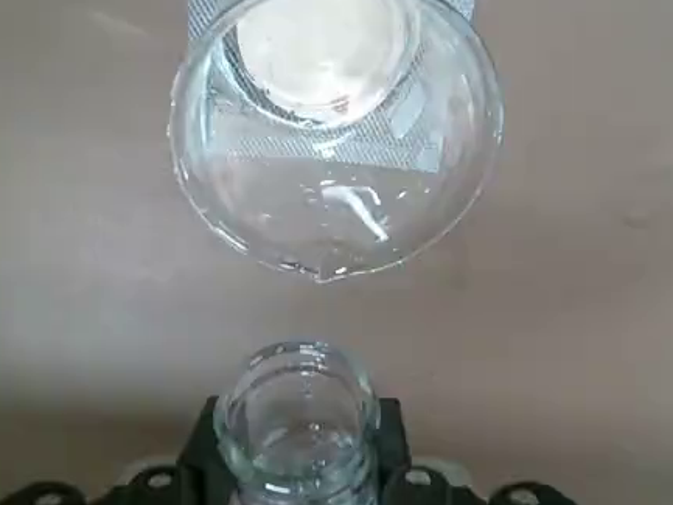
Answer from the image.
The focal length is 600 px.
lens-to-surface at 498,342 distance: 56.3 centimeters.
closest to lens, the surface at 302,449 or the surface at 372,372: The surface at 302,449.
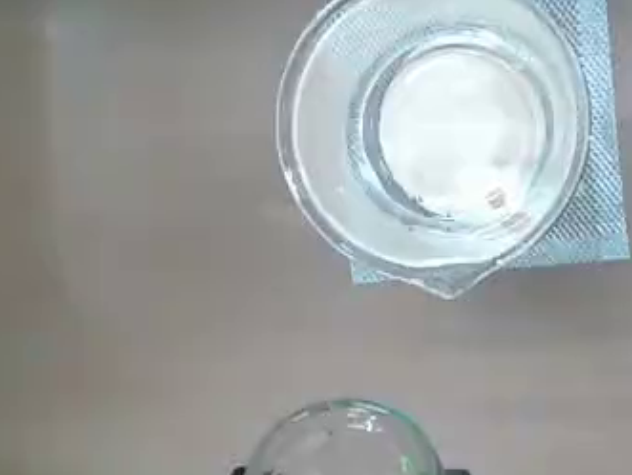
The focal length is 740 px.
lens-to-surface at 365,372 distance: 49.0 centimeters.
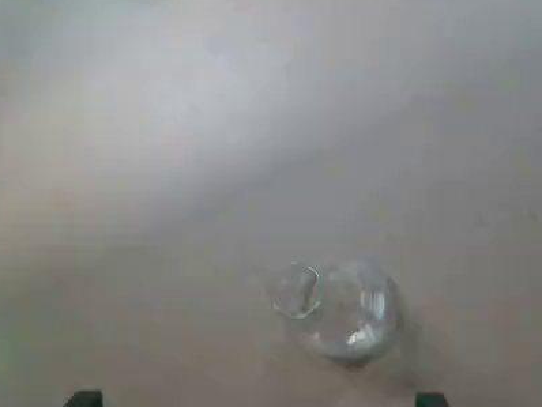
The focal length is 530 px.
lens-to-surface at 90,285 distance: 55.1 centimeters.
